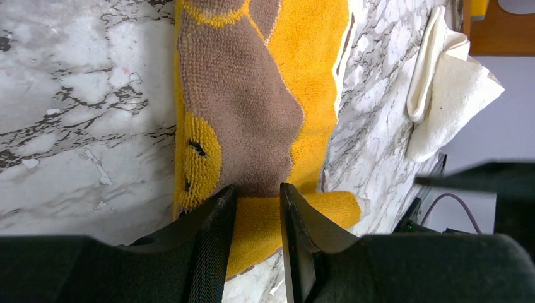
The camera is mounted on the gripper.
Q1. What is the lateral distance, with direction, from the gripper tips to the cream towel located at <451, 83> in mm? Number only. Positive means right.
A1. +260

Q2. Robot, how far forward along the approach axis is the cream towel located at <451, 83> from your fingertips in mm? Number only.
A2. 232

